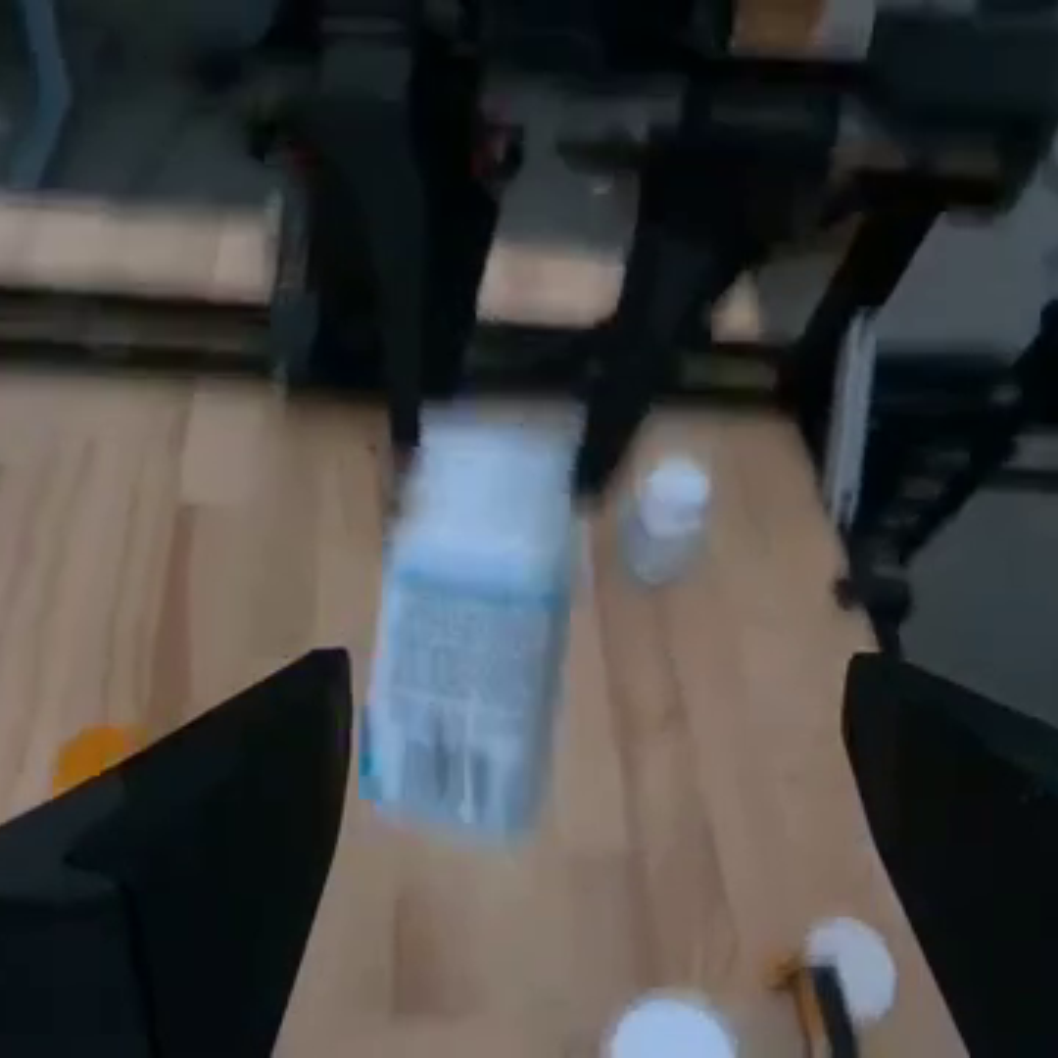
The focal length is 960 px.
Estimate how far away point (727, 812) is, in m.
0.57
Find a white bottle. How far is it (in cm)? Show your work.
Pixel: (474, 598)
Endpoints: (445, 828), (499, 426)
Size in the image = sqrt((499 - 445)^2 + (828 - 426)^2) = 406 px
Actual size ≈ 8.5 cm
Depth = focal length * actual size / size in the image = 960 * 8.5 / 406 = 20.1 cm
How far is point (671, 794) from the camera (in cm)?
57.1
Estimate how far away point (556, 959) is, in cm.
50.1
